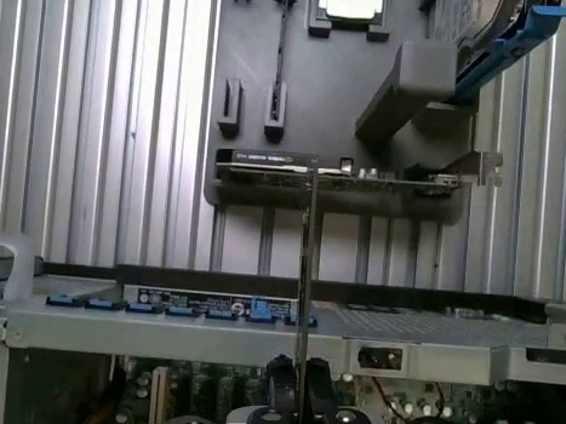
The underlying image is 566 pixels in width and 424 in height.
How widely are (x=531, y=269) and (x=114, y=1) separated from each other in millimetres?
402

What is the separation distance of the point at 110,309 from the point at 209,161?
0.177 metres

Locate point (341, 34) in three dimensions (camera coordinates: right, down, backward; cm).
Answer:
(4.6, -14.2, -39.4)

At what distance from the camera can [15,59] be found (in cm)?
38.9

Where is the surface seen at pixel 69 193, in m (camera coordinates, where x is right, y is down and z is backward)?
(-0.172, -0.015, -0.378)

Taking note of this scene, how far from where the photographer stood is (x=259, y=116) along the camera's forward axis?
385mm

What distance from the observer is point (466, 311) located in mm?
354

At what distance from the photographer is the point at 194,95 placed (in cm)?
39.0

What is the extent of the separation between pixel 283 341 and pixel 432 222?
21.7 cm

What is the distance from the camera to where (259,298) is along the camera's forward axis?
0.365m

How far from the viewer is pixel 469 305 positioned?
0.367m

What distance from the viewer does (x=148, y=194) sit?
1.248ft

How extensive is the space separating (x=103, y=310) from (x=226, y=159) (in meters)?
0.132

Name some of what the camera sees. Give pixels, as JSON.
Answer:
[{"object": "ram", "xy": [306, 248]}]

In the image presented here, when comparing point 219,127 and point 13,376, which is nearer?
point 13,376

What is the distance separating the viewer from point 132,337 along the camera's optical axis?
8.27 inches

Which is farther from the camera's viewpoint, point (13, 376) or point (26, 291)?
point (26, 291)

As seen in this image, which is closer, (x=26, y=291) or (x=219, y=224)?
(x=26, y=291)
